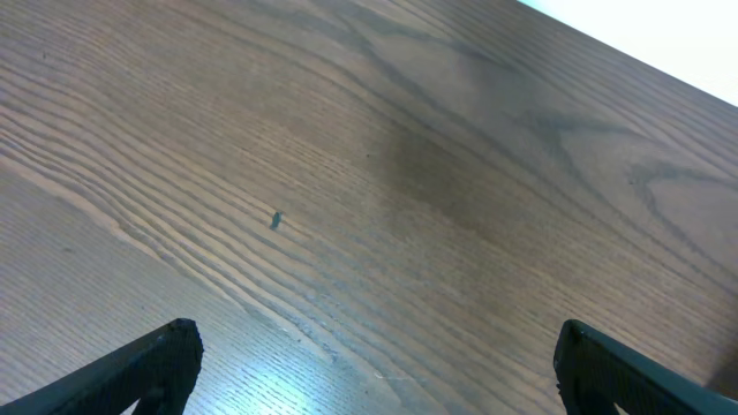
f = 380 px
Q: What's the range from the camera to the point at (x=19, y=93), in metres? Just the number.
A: 0.322
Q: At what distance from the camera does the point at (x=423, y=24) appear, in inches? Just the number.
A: 13.1
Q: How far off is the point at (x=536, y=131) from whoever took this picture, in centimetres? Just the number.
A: 31.7
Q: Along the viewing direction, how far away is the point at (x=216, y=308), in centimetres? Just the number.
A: 29.2
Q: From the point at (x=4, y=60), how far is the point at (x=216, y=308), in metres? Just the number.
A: 0.292
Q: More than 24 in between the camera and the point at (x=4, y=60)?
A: No.
